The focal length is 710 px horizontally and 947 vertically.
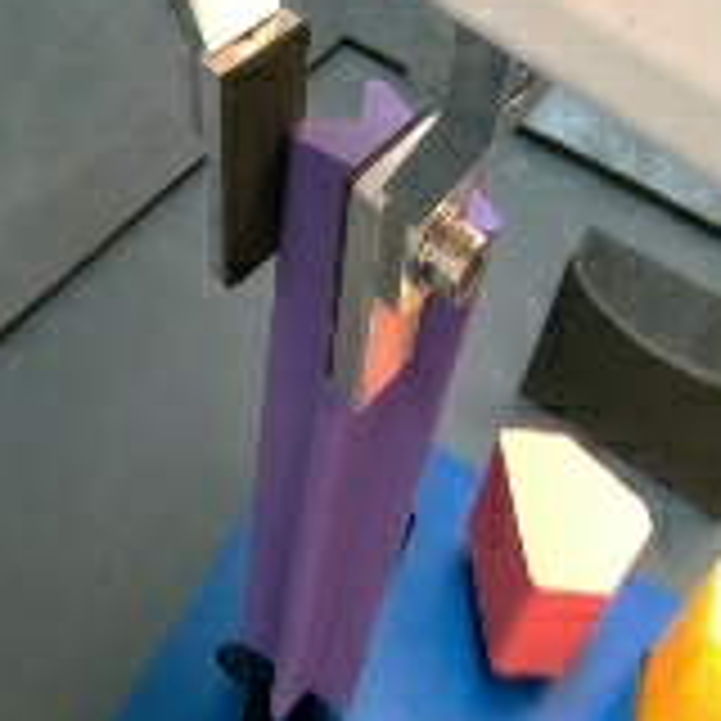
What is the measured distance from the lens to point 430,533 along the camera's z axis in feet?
0.98

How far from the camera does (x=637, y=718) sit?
0.877ft

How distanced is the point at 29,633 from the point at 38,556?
3.1 cm

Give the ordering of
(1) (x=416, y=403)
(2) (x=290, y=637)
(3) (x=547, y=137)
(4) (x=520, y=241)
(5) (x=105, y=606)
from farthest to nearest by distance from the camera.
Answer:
(3) (x=547, y=137) > (4) (x=520, y=241) > (5) (x=105, y=606) > (2) (x=290, y=637) > (1) (x=416, y=403)

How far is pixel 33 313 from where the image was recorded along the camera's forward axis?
0.40m

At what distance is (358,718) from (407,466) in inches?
4.02

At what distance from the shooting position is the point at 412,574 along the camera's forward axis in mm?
284

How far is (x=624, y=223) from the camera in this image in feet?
1.87

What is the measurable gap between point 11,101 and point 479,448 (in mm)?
306

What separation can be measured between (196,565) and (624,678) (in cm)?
18.5

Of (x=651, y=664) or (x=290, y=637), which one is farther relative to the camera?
(x=651, y=664)

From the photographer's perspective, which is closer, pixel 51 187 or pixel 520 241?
pixel 51 187

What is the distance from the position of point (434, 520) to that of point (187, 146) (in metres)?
0.30

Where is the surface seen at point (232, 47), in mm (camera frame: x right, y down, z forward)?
(-24, -43, 131)

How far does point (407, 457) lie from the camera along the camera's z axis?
175mm

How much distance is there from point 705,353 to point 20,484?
40.5 centimetres

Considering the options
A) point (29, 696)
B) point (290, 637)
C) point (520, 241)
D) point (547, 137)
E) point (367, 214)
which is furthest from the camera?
point (547, 137)

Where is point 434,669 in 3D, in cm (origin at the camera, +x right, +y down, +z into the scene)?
(2.7, 8.6, 26.2)

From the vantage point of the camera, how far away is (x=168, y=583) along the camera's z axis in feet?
1.03

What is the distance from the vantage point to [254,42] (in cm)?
13.3

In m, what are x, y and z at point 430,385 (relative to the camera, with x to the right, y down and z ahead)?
(0.015, 0.005, 0.165)

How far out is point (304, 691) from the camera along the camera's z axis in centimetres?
22.4

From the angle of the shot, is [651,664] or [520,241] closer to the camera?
[651,664]
